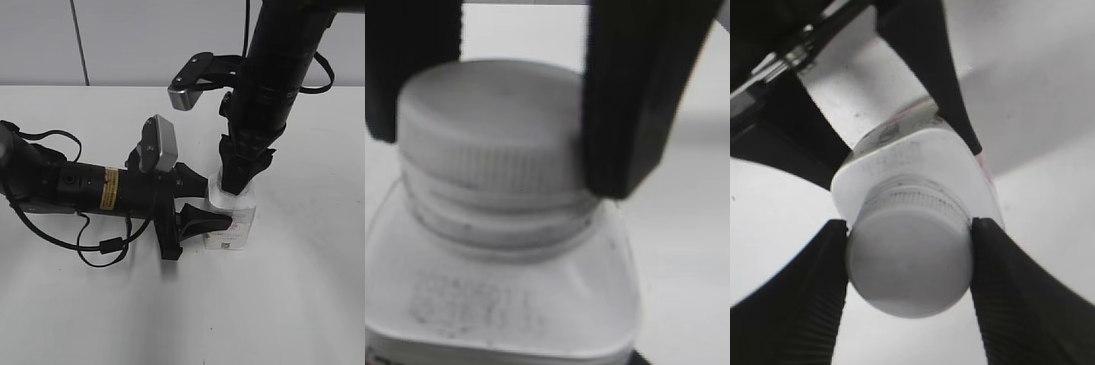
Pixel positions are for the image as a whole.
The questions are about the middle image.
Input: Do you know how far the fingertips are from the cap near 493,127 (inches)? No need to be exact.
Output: 3 inches
